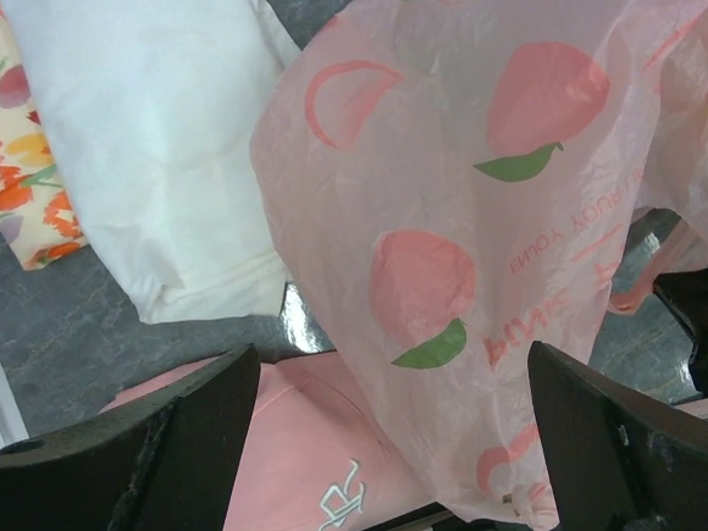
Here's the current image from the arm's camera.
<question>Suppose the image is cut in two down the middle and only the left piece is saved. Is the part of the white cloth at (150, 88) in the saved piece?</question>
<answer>yes</answer>
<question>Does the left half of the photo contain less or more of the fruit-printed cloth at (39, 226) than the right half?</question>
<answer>more</answer>
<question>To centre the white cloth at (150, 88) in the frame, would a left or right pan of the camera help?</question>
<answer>left</answer>
